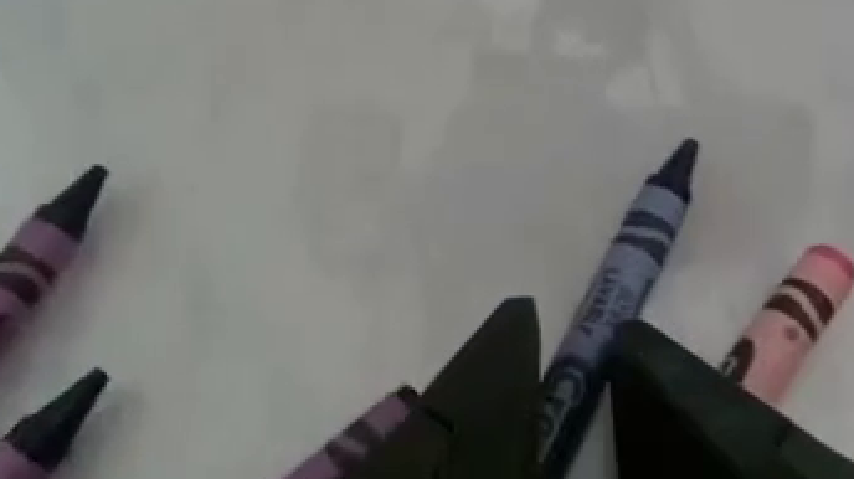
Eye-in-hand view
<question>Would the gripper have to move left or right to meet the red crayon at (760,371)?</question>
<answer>Right.</answer>
